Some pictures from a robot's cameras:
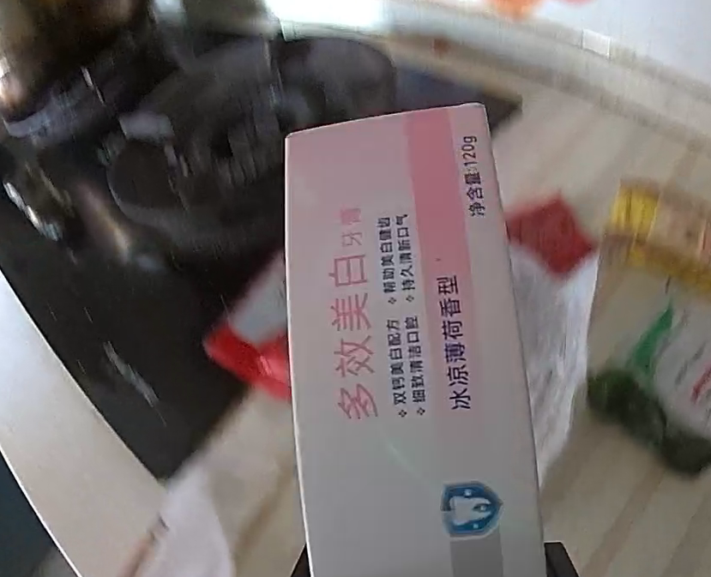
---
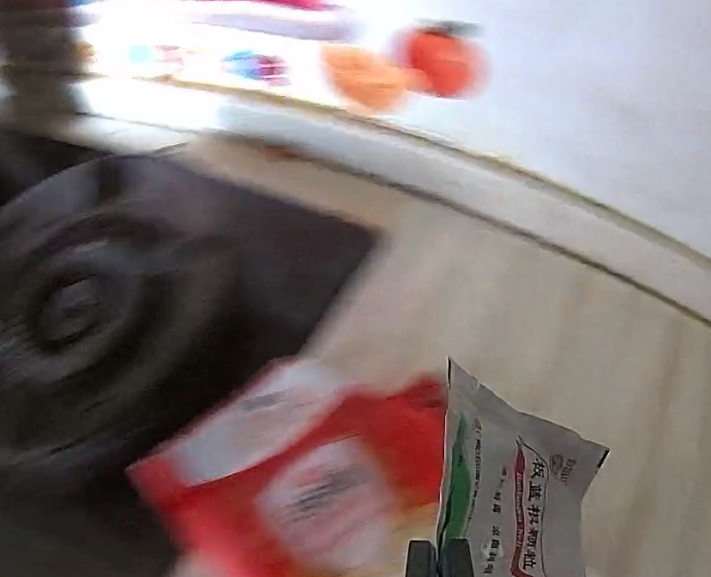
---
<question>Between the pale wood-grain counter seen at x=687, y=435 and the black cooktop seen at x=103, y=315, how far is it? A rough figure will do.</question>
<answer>Approximately 387 millimeters.</answer>
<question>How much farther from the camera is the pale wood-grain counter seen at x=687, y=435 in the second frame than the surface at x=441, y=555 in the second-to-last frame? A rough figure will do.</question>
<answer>193 millimeters.</answer>
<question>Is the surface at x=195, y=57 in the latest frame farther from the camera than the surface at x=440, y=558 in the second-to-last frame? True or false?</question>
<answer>True.</answer>
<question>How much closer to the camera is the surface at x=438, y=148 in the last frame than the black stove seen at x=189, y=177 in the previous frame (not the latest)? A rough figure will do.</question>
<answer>81 millimeters.</answer>
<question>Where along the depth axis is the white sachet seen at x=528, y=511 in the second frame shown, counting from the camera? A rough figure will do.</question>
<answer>Approximately 135 millimeters.</answer>
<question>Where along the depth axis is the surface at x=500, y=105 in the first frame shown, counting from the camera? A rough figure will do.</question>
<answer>Approximately 488 millimeters.</answer>
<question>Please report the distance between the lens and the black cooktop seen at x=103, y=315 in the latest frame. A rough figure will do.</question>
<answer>Approximately 312 millimeters.</answer>
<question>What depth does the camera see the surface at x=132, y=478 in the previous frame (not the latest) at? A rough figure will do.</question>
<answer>Approximately 367 millimeters.</answer>
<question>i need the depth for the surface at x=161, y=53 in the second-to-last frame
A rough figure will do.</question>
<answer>Approximately 693 millimeters.</answer>
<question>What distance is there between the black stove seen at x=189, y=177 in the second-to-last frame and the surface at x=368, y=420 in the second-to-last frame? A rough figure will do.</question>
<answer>Approximately 437 millimeters.</answer>
